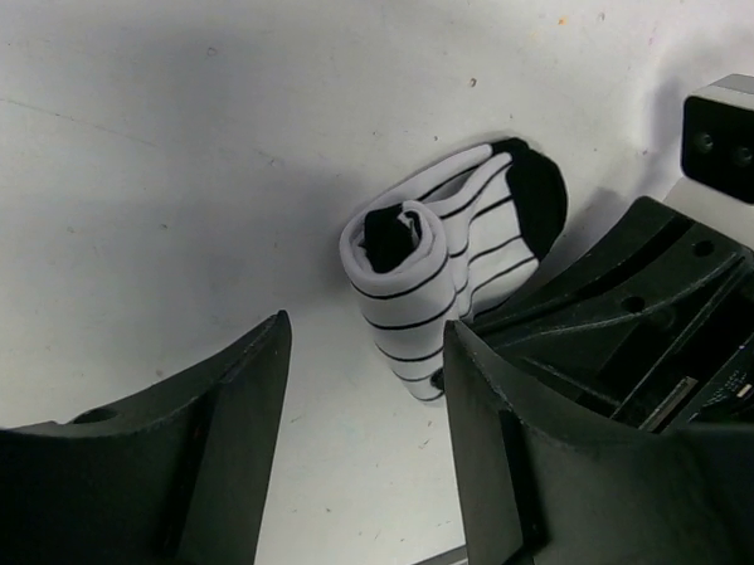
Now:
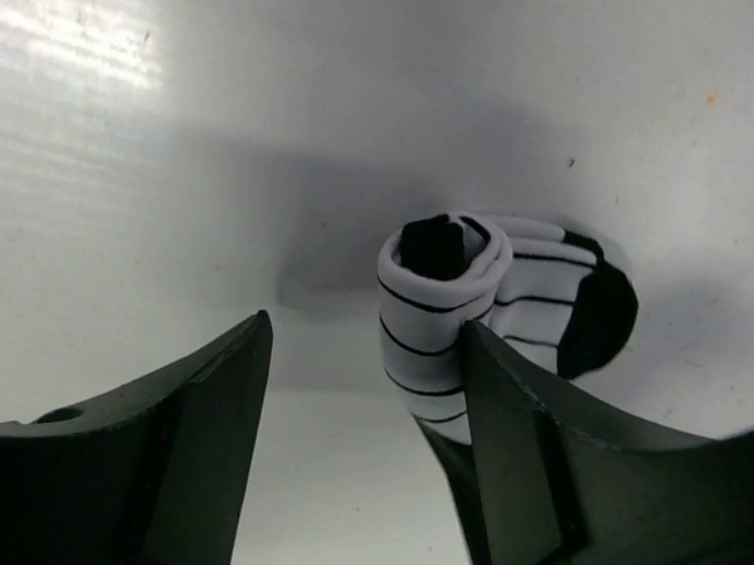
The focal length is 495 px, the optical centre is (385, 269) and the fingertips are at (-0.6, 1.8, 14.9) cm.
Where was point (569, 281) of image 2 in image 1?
[500, 184]
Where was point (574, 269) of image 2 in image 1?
[496, 178]
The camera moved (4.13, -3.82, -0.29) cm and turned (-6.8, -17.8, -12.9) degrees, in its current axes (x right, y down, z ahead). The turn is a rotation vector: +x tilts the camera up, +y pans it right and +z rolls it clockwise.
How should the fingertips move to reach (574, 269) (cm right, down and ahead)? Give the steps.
Match in image 1: (496, 178)
Lens distortion: small
With the camera's turn undone = (496, 178) rotated by (6.8, 17.8, 12.9) degrees = (710, 150)
Shift in x = 710 − 574 = 136 px
Pixels from centre = 710 − 385 = 325 px
Depth = (focal length × move right − pixels from centre × move ahead) ÷ shift = (495 × 4.13 − 325 × (-0.29)) ÷ 136 = (2044.35 − (-94.25)) ÷ 136 = 2138.6 ÷ 136 = 15.7 cm
Right of the camera = (x − centre x) × depth ÷ focal length = (574 − 385) × 15.7 ÷ 495 = 6.0 cm
Down from the camera = (y − centre y) × depth ÷ focal length = (269 − 269) × 15.7 ÷ 495 = 0.0 cm
From the fingertips = (right, down, depth) − fingertips = (6.0, 0.0, 15.7) − (-0.6, 1.8, 14.9) = (6.6, -1.8, 0.8) cm
If I closed now, would that point be between the fingertips? no
